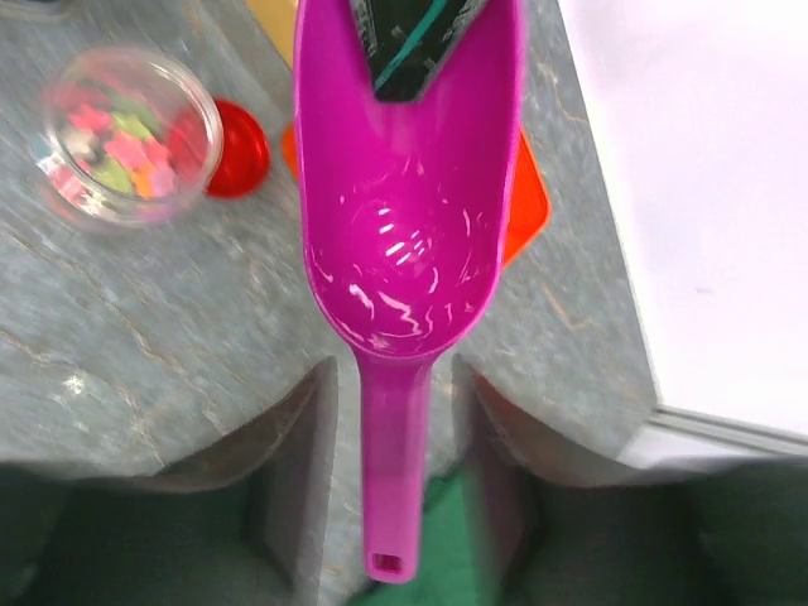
### Along the gripper's pointing direction, would the scoop lie beyond a 3 centimetres advance? True or false?
true

### am i left of the red lid at column 243, row 169
True or false?
false

### Is my end effector aligned on the scoop inside 2 centimetres? True or false?
false

### Would the gripper still be short of the orange tray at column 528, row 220 after advancing 20 centimetres in the direction it points? True or false?
true

### I need to center on the orange tray. Shift left or right? Answer in a sentence.
To grasp the orange tray, the jaws have to slide right.

